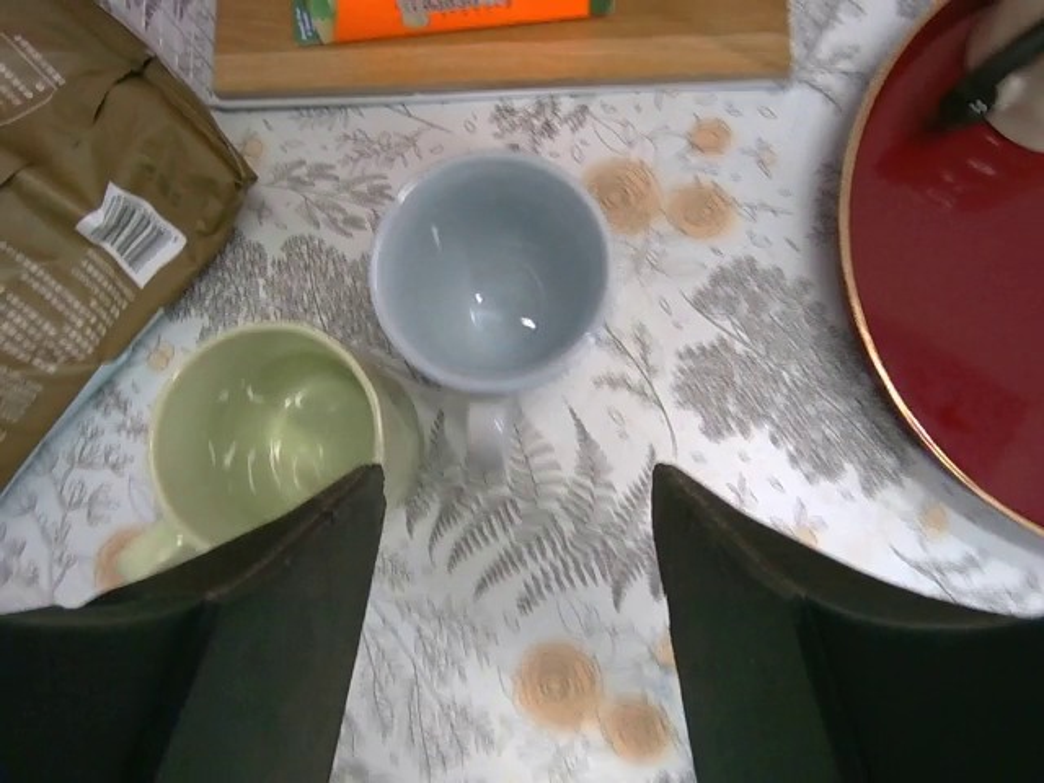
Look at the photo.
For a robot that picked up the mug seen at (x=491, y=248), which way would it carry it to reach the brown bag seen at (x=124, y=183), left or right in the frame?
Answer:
left
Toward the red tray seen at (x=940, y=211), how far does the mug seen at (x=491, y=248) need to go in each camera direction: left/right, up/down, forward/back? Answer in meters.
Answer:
right: 0.214 m, up: 0.028 m, forward: 0.038 m
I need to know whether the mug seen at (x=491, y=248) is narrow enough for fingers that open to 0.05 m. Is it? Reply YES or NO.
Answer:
NO
